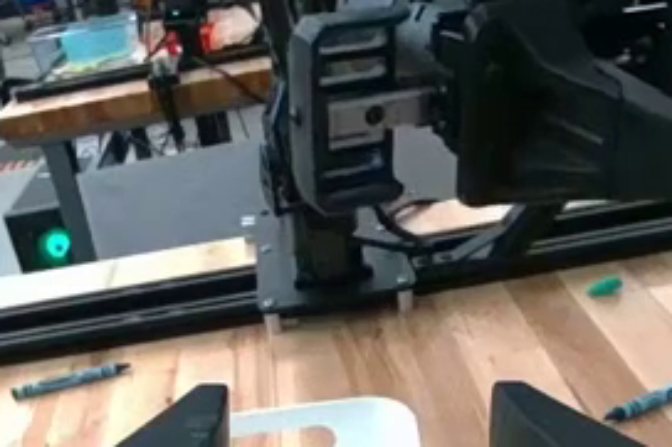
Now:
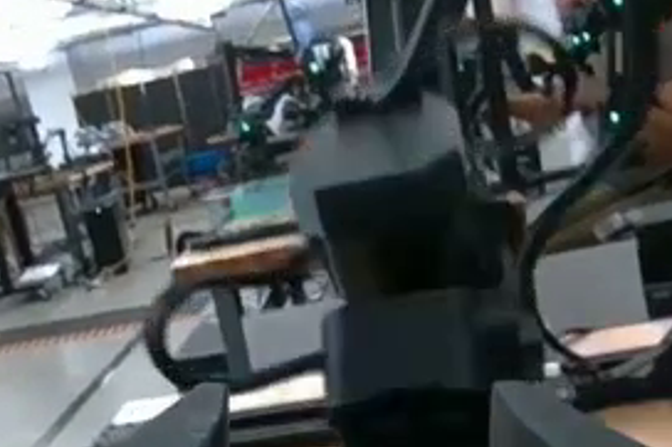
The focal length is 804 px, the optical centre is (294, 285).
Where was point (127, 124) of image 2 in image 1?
out of view
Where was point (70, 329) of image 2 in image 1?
out of view
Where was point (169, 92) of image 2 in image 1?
out of view
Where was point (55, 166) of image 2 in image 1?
out of view
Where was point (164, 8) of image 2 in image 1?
out of view
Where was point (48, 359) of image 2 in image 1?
out of view
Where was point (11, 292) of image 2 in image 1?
out of view
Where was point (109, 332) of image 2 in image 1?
out of view
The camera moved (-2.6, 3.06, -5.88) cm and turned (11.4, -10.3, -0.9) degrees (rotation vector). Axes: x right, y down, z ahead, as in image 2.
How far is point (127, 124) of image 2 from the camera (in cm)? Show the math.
Match in image 1: out of view, so can't triangulate
Estimated depth ≈ 566.6 cm
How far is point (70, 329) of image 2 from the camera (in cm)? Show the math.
Match in image 1: out of view, so can't triangulate
Estimated depth ≈ 499.2 cm
